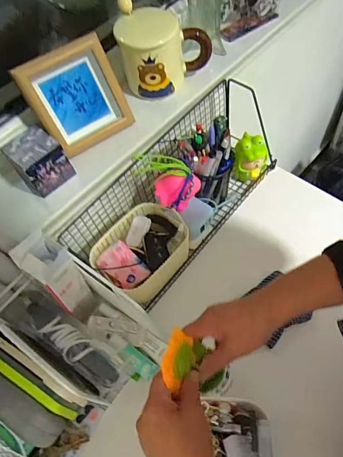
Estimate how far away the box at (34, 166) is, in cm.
46.2
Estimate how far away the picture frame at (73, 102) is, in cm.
47.1
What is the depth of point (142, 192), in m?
0.53
